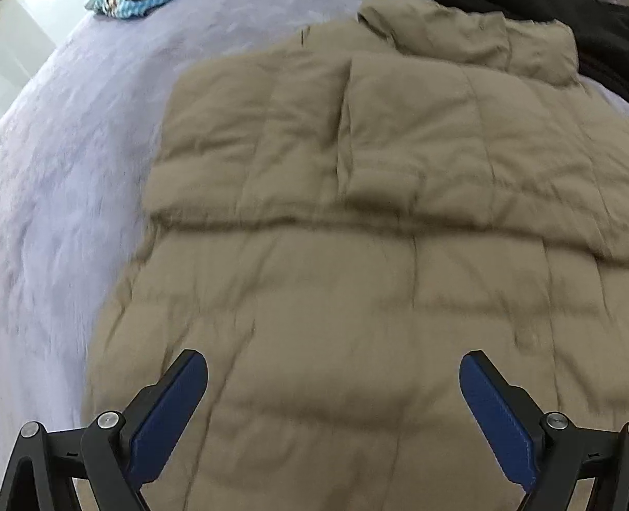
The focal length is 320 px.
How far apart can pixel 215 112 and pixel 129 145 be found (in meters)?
0.11

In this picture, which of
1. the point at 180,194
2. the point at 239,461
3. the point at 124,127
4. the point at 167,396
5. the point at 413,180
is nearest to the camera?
the point at 167,396

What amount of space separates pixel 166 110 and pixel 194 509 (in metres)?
0.31

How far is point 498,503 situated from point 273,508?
12.5cm

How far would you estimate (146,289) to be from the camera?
0.20 metres

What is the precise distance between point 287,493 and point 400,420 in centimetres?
7.1

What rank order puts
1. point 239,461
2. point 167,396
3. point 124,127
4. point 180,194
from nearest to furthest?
point 167,396
point 239,461
point 180,194
point 124,127

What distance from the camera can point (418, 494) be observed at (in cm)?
12.2

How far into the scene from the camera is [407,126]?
196mm

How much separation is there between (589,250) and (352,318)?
18.0 cm

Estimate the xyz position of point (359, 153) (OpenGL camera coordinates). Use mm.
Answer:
(28, 66, -198)

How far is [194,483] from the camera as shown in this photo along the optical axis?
142 mm

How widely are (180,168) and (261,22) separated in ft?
0.87

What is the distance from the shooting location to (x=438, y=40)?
238 mm

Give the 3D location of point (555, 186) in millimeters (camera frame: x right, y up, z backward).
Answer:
(165, 49, -170)

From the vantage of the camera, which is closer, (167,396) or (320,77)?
(167,396)

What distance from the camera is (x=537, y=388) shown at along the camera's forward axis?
0.14 m

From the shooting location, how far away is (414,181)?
18.1 cm

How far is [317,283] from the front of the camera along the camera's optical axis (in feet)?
0.59

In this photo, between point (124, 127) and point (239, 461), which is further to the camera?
point (124, 127)

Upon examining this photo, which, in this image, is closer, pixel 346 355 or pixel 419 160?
pixel 346 355

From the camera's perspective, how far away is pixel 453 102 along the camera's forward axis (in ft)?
0.63

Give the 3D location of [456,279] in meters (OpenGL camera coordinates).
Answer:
(0.082, -0.014, -0.172)
